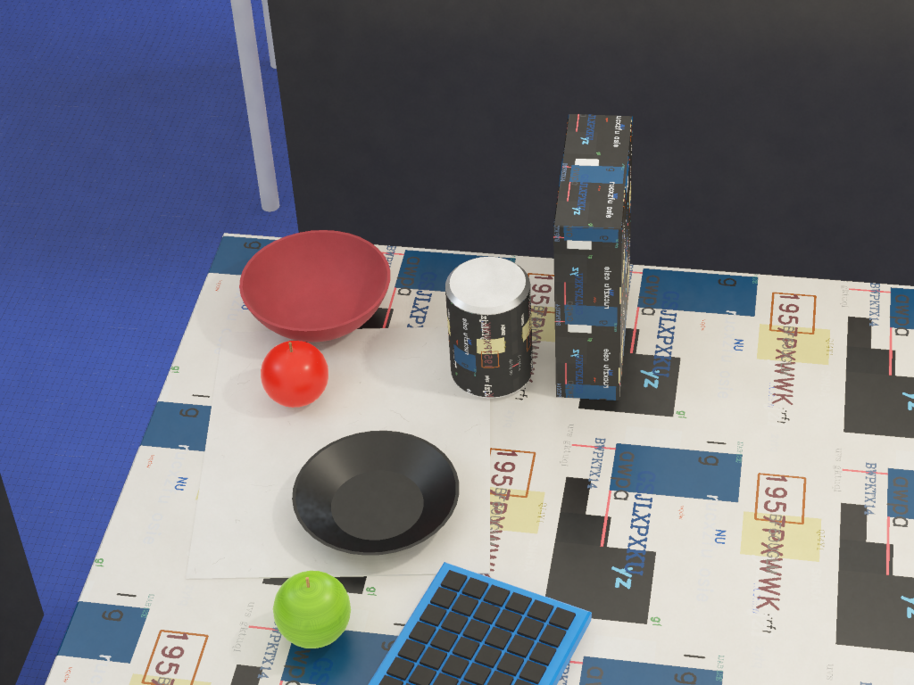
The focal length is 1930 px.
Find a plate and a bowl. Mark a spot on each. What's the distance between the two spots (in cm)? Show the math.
Plate: at (376, 492), depth ≈ 163.9 cm
Bowl: at (315, 284), depth ≈ 183.4 cm
Gap in the image plane ≈ 19.4 cm
Depth gap = 183.4 − 163.9 = 19.5 cm
Distance = √(gap in the image plane² + depth gap²) = √(19.4² + 19.5²) = 27.5 cm
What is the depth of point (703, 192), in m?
2.11
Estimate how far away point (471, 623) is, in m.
1.52
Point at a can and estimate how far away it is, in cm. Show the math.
Location: (489, 326)
Edge pixels: (487, 257), (491, 397)
Span in pixels = √((491 − 487)² + (397 − 257)²) = 140 px
Real span ≈ 12.5 cm
Depth = focal length × real span ÷ span in pixels = 1930 × 12.5 ÷ 140 = 172.3 cm
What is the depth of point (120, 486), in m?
2.58
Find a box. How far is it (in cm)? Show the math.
Location: (593, 256)
Edge pixels: (588, 397), (594, 115)
Span in pixels = √((594 − 588)² + (397 − 115)²) = 282 px
Real span ≈ 24.9 cm
Depth = focal length × real span ÷ span in pixels = 1930 × 24.9 ÷ 282 = 170.4 cm
